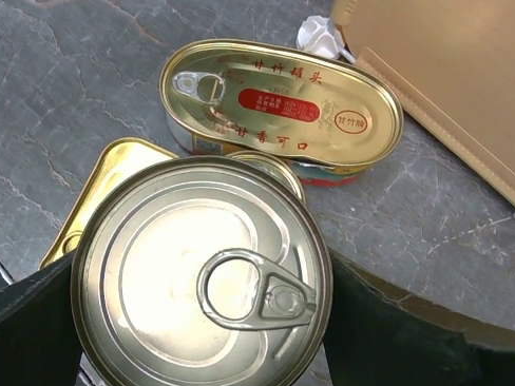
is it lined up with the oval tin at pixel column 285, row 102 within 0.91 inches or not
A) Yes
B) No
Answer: B
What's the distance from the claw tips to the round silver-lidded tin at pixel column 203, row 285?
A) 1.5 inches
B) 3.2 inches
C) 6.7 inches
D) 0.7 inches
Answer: A
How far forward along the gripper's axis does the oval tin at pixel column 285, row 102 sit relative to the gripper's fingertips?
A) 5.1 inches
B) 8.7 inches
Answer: A
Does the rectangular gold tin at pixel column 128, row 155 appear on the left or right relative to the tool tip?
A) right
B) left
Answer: B
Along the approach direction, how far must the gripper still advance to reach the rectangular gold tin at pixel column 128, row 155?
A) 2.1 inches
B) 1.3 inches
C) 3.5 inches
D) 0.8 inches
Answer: C
